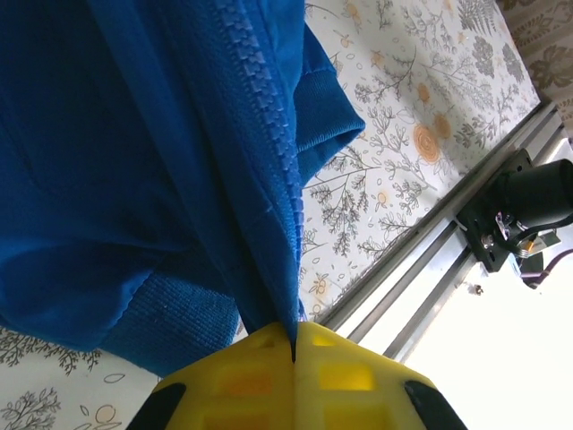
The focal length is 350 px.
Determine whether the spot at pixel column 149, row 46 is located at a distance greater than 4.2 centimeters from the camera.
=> Yep
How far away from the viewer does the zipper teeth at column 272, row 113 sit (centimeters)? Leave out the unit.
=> 8.6
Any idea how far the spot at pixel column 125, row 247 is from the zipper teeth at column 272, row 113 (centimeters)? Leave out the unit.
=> 9.3
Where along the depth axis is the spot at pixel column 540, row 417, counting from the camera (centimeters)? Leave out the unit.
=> 34.2
